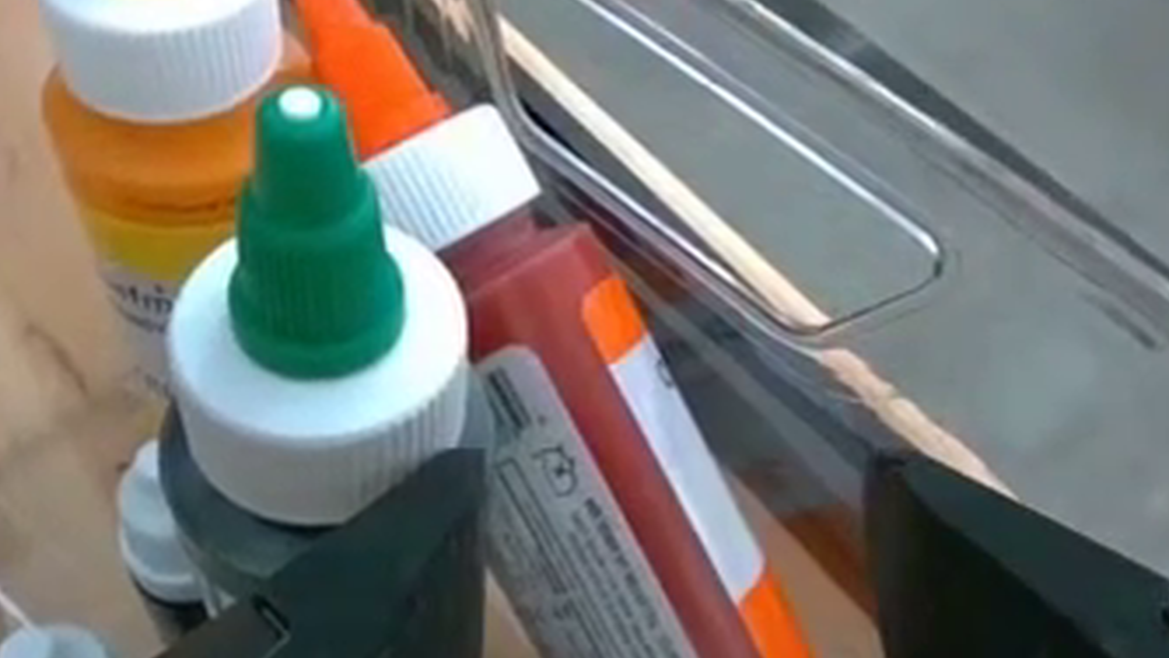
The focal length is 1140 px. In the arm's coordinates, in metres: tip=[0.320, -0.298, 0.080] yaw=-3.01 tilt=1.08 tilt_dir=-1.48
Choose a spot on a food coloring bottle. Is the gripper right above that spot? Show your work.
Food coloring bottle: at (656, 617)
Spot straight below the gripper: (662, 640)
Offset right in the image ≈ -0.001 m
Offset up in the image ≈ 0.002 m
Image right, in the arm's axes = (cos(yaw), sin(yaw)) = (cos(-3.01), sin(-3.01)) = (-0.991, -0.131)
Image up, in the arm's axes = (-sin(yaw), cos(yaw)) = (0.131, -0.991)
Move = offset right * image right + offset up * image up = -0.001 * (-0.991, -0.131) + 0.002 * (0.131, -0.991) = (0.001, -0.002) m
New position = tip + move = (0.320, -0.298) + (0.001, -0.002) = (0.321, -0.300) m
Distance to move = sqrt(0.001^2 + (-0.002)^2) = 0.002 m
Lined up (within 0.02 m)? 0.002 < 0.02, so yes
